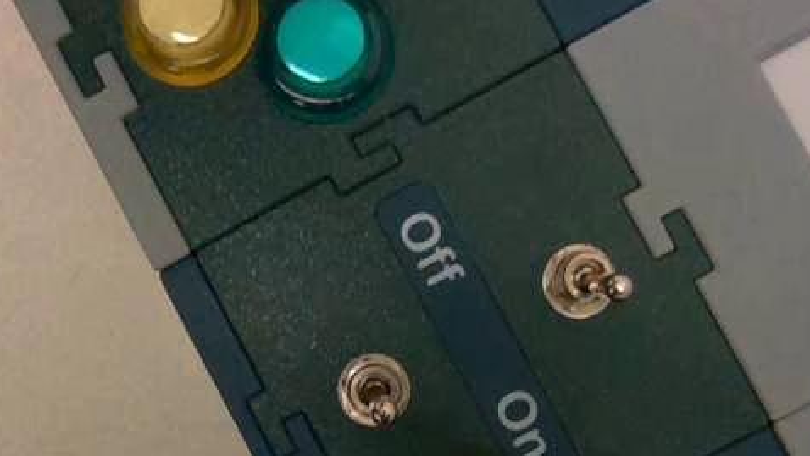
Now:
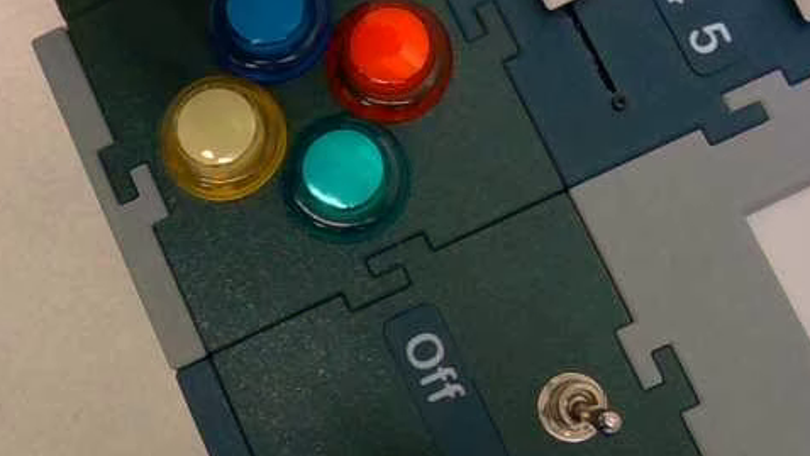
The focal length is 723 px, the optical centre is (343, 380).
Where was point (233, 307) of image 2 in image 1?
[214, 199]
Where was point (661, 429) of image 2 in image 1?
[674, 299]
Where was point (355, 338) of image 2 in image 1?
[346, 222]
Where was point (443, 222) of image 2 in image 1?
[432, 92]
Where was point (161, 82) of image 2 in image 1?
out of view
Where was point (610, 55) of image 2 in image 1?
out of view
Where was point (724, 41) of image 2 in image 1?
out of view
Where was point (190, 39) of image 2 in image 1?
out of view
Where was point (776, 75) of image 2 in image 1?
out of view
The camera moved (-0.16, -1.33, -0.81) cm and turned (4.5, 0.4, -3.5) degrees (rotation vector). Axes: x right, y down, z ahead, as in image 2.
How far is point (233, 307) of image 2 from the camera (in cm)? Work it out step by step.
Same point in image 1: (214, 199)
Lens distortion: small
Without the rotation = (214, 199) rotated by (-4.5, -0.4, 3.5) degrees = (220, 251)
Disparity in y = 251 − 307 = -56 px
Pixels from centre = 251 − 380 = -129 px
Depth = (focal length × move down − pixels from centre × move ahead) ÷ disparity = (723 × (-1.33) − (-129) × (-0.81)) ÷ (-56) = (-961.59 − 104.49) ÷ (-56) = -1066.08 ÷ (-56) = 19.0 cm
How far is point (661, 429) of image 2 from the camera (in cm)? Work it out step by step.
Same point in image 1: (674, 299)
Lens distortion: small
Without the rotation = (674, 299) rotated by (-4.5, -0.4, 3.5) degrees = (669, 376)
Disparity in y = 376 − 429 = -53 px
Pixels from centre = 376 − 380 = -4 px
Depth = (focal length × move down − pixels from centre × move ahead) ÷ disparity = (723 × (-1.33) − (-4) × (-0.81)) ÷ (-53) = (-961.59 − 3.24) ÷ (-53) = -964.83 ÷ (-53) = 18.2 cm
